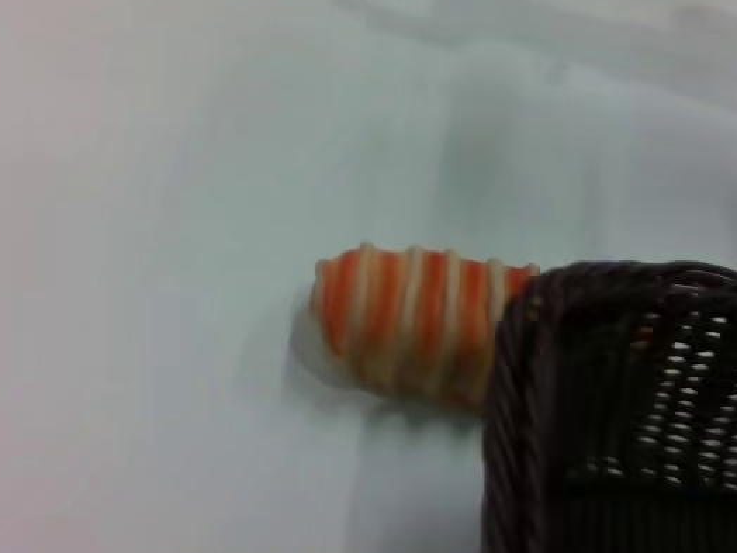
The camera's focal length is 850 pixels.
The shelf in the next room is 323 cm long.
Depth of the spot at pixel [274, 322] from the viewer in centimetres? A rough figure will do. Answer in a sentence.
=> The camera depth at the spot at pixel [274, 322] is 39 centimeters.
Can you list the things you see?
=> A striped orange and cream object, a dark woven basket, a white surface
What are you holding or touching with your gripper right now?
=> I can't see my gripper in this photo, so I can't tell whether it is holding anything.
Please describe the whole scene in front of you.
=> A rounded object with orange and cream stripes lies on a pale, whitish surface. A dark woven basket at the lower right partly covers one end of it. The picture is rather blurry.
Depth-wise, which is further back, the spot at pixel [207, 194] or the spot at pixel [41, 380]? Answer in a sentence.
=> Between the spot at pixel [207, 194] and the spot at pixel [41, 380], the more distant from the lens is the spot at pixel [207, 194].
What's the camera depth reading for the spot at pixel [298, 130] in centimetres? A rough figure will do. Answer in a sentence.
=> The photo places the spot at pixel [298, 130] at a depth of 46 centimeters.
If you measured from the camera, would the spot at pixel [435, 24] or the point at [409, 321] be closer? Answer in a sentence.
=> Looking at the spot at pixel [435, 24] and the point at [409, 321], the camera sits closer to the point at [409, 321].
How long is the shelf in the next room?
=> 323 cm
